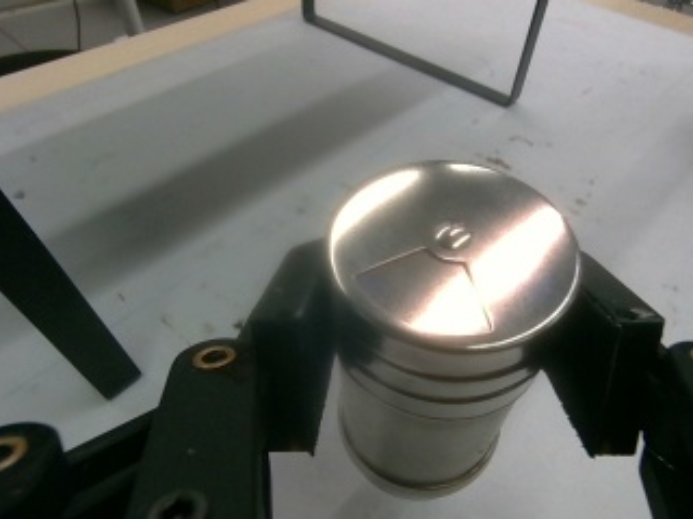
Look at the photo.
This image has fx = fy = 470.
Need the farther of the shiny silver metal can at pixel [453, 260] and the surface at [661, 269] from the camera.
Answer: The surface at [661, 269]
If you measured from the camera, would the surface at [254, 65] or the surface at [386, 143] be closer?
Answer: The surface at [386, 143]
distance the surface at [299, 308] and the surface at [87, 414]
Measure in cm. Roughly is fine.
Answer: 15 centimeters
What's the z-distance of the surface at [512, 52] from the camera? Measure in cm. Roughly is fine.
Answer: 39 centimeters
